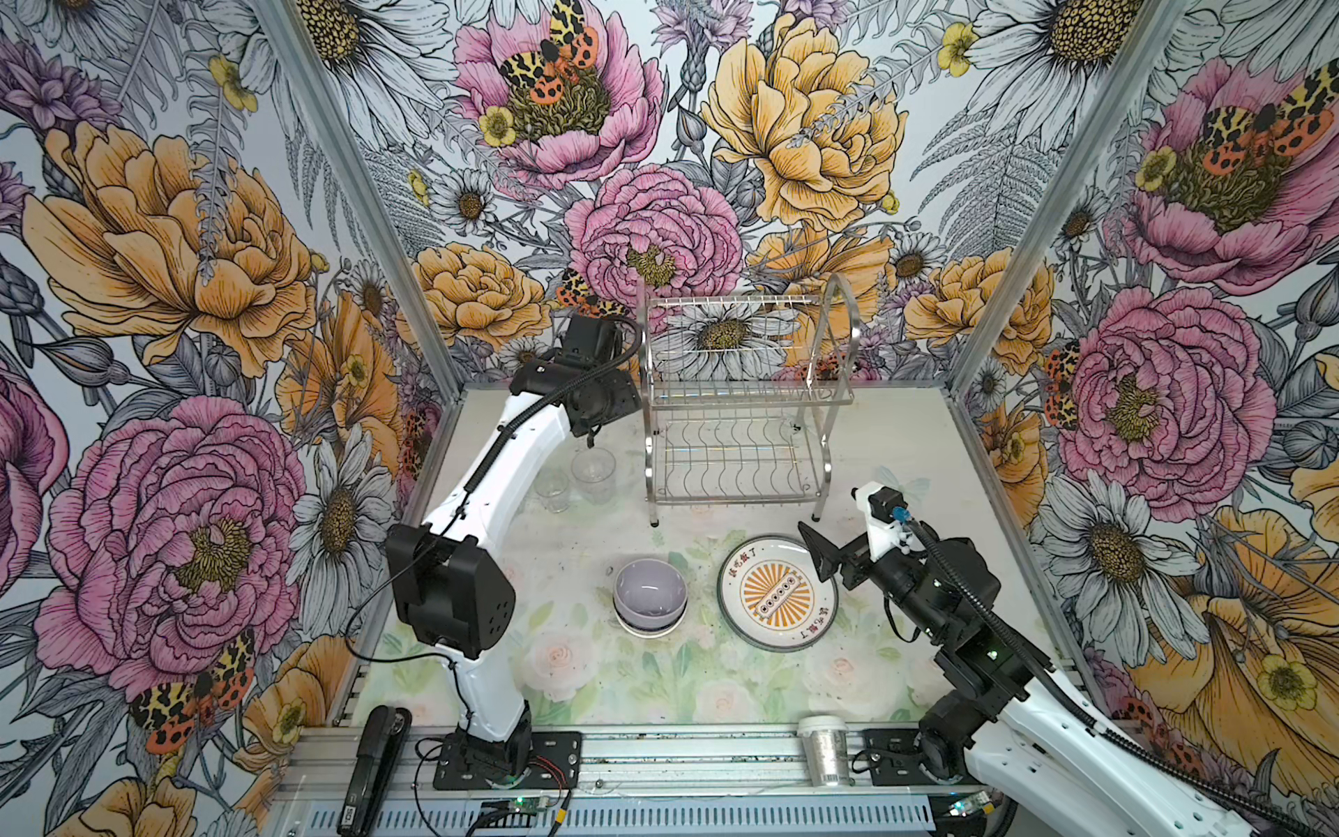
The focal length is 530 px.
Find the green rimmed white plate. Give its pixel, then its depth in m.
(813, 639), 0.837 m
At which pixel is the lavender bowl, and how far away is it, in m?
(650, 593), 0.866 m
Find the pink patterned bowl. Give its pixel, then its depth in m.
(660, 632), 0.812 m
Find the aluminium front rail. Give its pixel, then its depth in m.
(638, 756), 0.766 m
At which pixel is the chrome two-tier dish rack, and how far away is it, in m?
(750, 387), 1.297 m
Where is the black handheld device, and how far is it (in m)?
(384, 728), 0.735 m
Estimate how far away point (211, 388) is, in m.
0.64
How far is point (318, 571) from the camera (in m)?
0.82
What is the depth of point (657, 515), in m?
1.00
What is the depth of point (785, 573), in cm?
92.4
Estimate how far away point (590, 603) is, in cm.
90.8
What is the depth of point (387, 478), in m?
1.01
